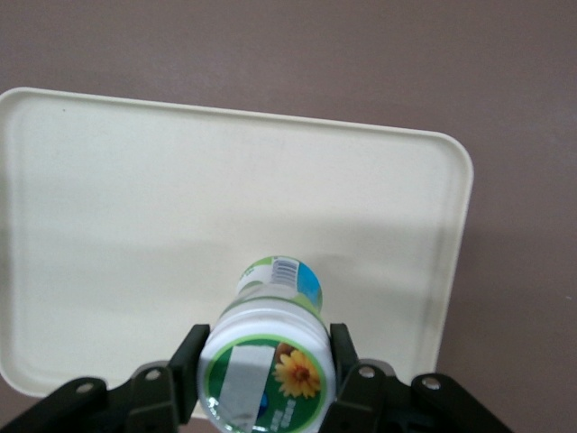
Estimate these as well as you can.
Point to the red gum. not visible
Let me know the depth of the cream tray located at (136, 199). 11.5 inches
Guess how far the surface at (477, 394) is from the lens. 12.2 inches
